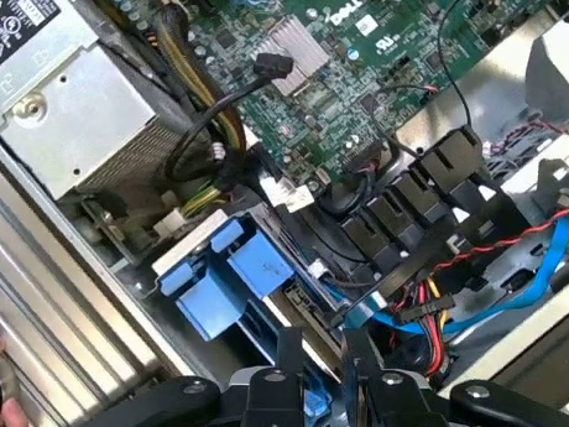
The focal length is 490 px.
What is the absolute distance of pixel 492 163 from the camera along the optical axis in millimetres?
346

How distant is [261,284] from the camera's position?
0.236m

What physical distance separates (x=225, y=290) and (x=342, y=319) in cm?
7.3

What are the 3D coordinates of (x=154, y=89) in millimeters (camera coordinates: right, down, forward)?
(-76, -72, 281)

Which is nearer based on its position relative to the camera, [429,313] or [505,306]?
[429,313]

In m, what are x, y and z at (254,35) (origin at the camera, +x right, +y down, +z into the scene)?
(-0.023, -0.135, 0.367)

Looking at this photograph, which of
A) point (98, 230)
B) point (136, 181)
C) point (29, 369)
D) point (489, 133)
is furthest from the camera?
point (29, 369)

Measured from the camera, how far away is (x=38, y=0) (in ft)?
0.721

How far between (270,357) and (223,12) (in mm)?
254

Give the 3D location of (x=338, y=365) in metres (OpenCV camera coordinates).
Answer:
(0.027, 0.076, 0.242)

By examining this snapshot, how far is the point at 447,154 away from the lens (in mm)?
295

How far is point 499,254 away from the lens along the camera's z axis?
28.8 centimetres

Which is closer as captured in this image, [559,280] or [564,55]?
[559,280]

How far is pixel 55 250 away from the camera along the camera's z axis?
40.0 cm

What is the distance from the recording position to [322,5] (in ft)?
1.200

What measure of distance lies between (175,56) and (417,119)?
0.196m

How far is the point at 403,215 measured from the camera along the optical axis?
298 mm

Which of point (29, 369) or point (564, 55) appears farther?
point (29, 369)

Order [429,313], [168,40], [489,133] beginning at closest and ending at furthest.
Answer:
[429,313] < [168,40] < [489,133]

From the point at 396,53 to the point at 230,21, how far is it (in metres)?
0.128

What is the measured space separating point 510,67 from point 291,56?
17.4cm

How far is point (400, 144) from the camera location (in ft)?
1.134

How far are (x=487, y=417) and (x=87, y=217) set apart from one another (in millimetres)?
214
